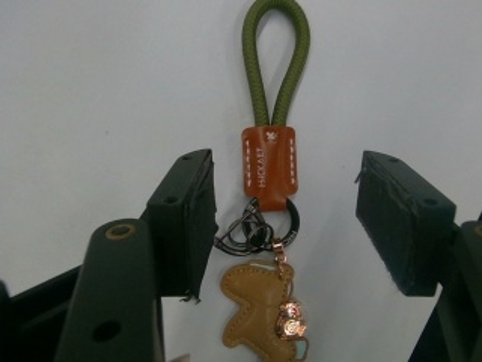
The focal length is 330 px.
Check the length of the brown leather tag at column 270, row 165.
3.9 cm.
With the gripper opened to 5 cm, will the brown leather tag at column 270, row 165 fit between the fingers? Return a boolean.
True
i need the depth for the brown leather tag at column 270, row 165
15.2 cm.
